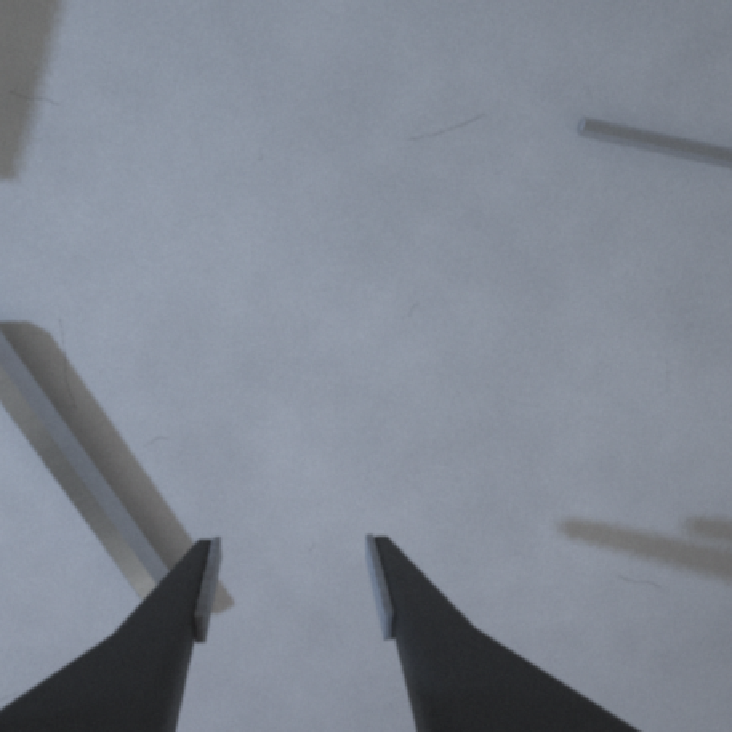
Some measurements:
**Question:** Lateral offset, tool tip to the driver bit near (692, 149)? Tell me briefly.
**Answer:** Looks like 7.8 cm right.

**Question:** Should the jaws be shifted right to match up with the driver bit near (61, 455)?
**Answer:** No.

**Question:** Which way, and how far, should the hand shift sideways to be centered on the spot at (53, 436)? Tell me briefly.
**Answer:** Roughly 5.0 cm left for the spot at (53, 436).

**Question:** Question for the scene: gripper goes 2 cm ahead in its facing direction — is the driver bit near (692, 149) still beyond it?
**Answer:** Yes.

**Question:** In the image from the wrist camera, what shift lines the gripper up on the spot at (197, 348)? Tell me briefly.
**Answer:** Roughly 2.0 cm left and 2.4 cm up.

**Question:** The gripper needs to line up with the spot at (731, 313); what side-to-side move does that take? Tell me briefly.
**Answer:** About 9.2 cm right, I think.

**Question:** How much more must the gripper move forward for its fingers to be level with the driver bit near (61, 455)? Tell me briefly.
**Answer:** Approximately 3.6 cm.

